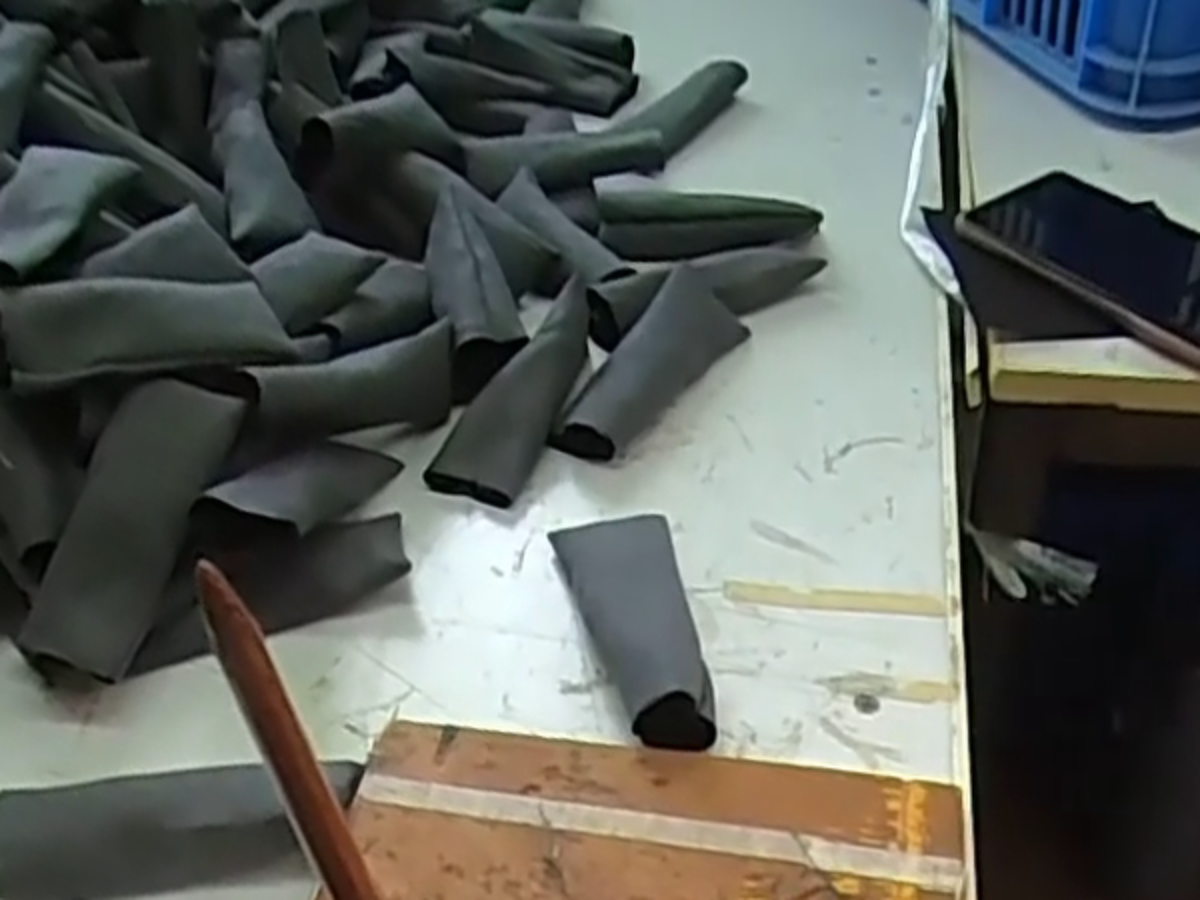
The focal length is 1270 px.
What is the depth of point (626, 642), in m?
0.408
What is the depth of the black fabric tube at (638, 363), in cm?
52.1
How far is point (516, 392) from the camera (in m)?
0.502
